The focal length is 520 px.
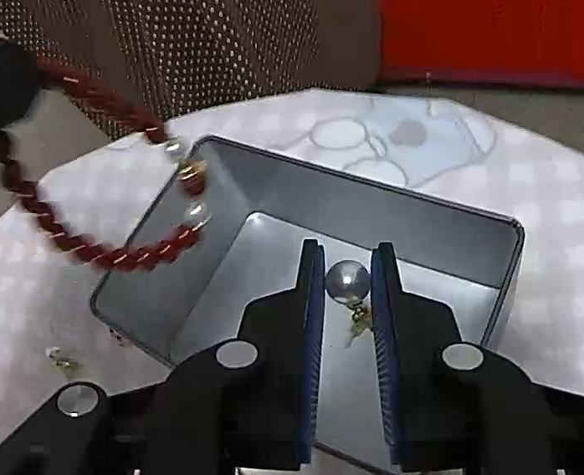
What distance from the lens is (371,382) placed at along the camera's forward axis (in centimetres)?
22.0

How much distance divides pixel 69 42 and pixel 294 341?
2.780ft

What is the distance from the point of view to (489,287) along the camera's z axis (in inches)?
8.64

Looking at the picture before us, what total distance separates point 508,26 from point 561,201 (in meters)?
0.841

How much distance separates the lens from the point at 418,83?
3.864 ft

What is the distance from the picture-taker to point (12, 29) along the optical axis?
2.504 feet

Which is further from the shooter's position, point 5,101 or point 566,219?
point 566,219

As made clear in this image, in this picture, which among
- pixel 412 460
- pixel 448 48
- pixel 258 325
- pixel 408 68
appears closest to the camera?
pixel 412 460

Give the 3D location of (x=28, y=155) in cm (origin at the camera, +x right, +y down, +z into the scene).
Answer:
(-50.8, -13.3, 89.2)

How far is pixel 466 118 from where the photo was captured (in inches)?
10.64

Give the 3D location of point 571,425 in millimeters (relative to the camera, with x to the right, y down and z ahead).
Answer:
(39, 30, 65)

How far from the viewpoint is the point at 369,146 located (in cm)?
28.1

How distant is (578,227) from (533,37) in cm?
86.7

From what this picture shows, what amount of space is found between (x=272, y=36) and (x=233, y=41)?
9.2 centimetres

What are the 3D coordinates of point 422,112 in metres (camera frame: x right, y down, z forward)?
(0.074, -0.070, 0.281)

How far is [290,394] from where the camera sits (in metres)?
0.076

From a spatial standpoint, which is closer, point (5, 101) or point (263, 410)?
point (263, 410)

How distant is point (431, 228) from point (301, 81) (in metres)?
0.616

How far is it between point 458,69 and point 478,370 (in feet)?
3.639

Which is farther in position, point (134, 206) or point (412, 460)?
point (134, 206)

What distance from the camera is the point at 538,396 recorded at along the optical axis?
0.212ft

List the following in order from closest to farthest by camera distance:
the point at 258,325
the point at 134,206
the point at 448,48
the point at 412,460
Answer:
the point at 412,460, the point at 258,325, the point at 134,206, the point at 448,48

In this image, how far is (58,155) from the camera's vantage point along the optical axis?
96.3 cm
